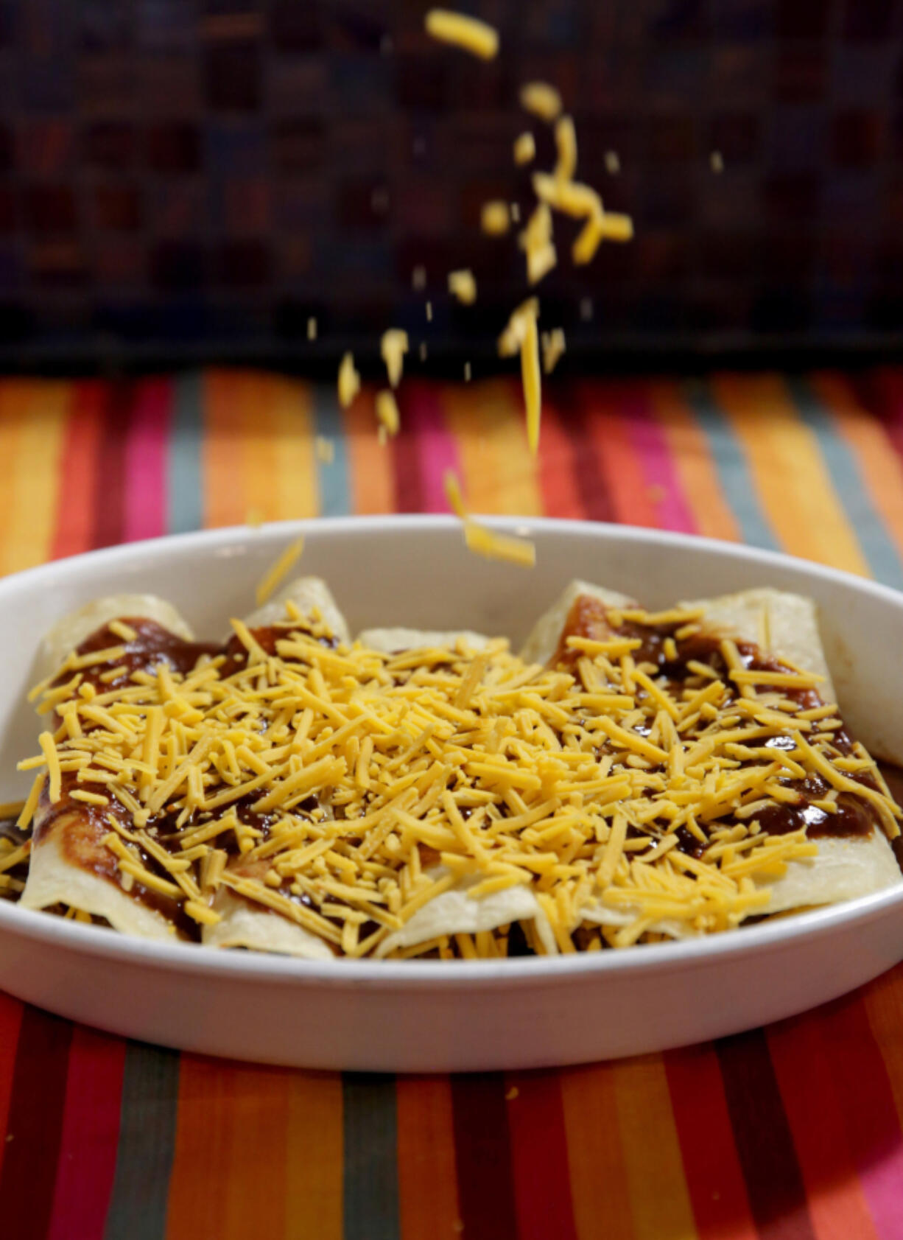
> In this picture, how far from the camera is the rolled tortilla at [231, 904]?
About 52.0 centimeters.
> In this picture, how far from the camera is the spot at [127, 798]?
About 54.4 centimeters.
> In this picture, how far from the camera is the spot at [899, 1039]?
About 52.5 centimeters.
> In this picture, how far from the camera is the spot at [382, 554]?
About 64.6 centimeters.
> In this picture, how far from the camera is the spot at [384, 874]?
About 52.5 centimeters.
